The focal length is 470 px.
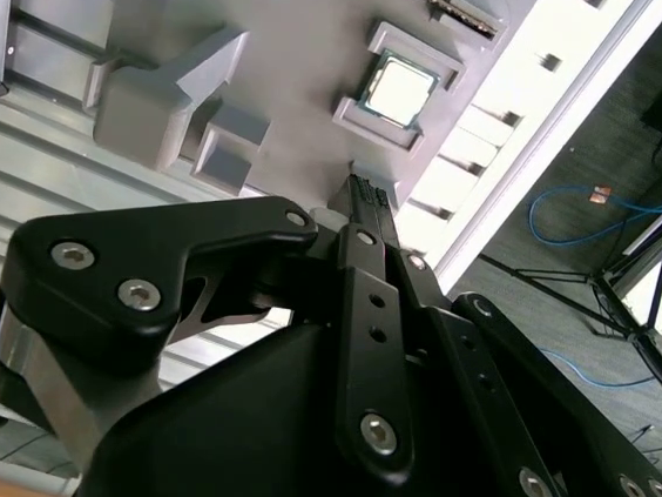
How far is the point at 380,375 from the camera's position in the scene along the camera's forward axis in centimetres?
7.5

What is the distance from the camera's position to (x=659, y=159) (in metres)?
1.204

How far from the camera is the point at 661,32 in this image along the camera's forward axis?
1040 millimetres

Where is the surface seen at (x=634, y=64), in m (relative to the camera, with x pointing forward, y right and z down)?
(1.078, 0.716, -0.435)

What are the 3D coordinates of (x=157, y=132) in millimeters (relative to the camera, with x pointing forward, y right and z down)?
(164, -62, -42)

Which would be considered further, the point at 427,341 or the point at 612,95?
the point at 612,95

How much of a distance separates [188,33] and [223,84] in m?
0.035

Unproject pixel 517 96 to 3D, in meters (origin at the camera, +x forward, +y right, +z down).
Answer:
(0.296, 0.120, -0.098)

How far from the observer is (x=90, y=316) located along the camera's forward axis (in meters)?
0.066

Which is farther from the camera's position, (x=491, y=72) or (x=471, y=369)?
(x=491, y=72)

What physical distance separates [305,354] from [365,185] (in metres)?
0.097

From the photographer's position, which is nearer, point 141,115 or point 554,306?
point 141,115

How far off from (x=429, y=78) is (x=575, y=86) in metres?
0.099

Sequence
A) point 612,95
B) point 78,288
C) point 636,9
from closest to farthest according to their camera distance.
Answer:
point 78,288 < point 636,9 < point 612,95

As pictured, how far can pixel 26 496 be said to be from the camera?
0.826 meters

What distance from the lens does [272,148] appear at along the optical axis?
0.314 metres

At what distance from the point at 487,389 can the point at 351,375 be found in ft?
0.091

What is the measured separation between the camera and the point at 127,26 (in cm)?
27.5

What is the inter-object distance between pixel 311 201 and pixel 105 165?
0.501ft

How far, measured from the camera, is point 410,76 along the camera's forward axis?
27.2cm

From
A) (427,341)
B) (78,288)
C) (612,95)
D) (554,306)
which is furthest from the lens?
(554,306)

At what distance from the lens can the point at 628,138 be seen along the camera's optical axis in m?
1.178

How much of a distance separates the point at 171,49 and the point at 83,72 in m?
0.066
